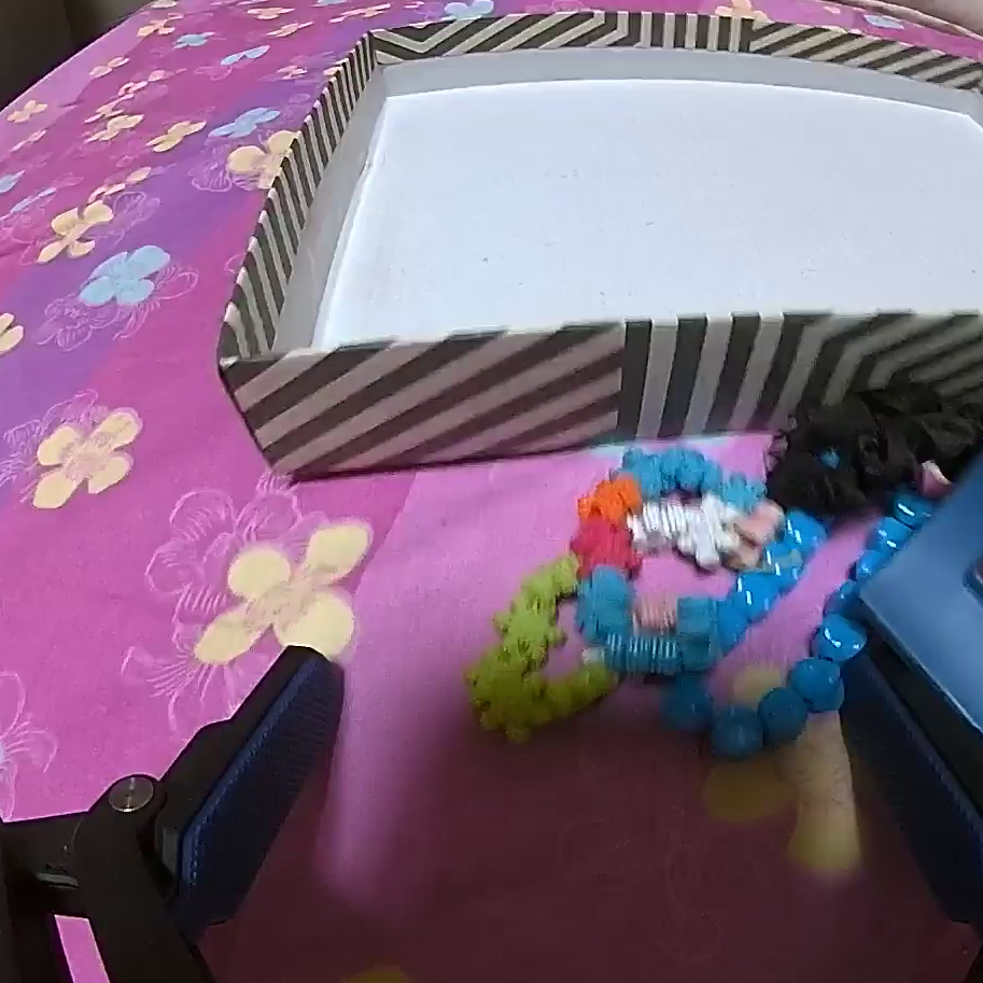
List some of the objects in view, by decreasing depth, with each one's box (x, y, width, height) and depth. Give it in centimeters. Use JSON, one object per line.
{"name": "colorful bead bracelet", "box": [574, 447, 252, 229], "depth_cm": 13.4}
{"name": "colorful bead bracelet", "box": [662, 492, 270, 267], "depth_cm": 11.0}

